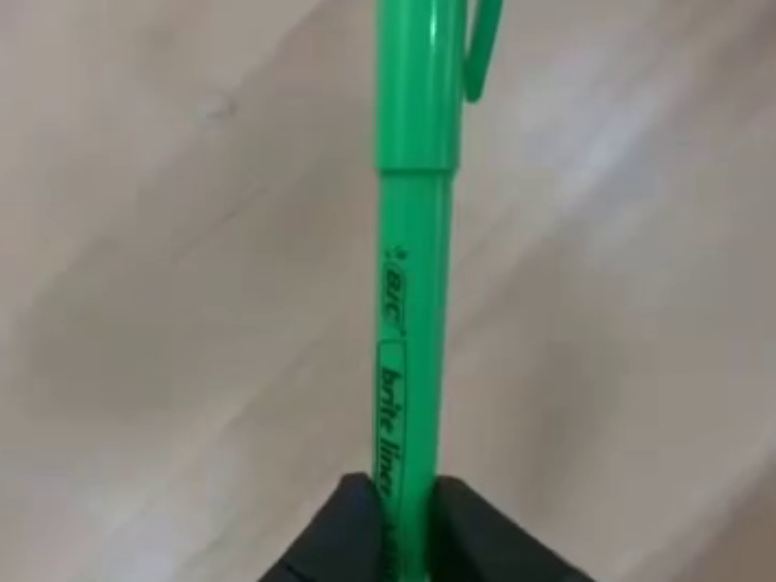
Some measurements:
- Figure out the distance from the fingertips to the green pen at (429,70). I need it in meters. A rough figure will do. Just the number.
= 0.06
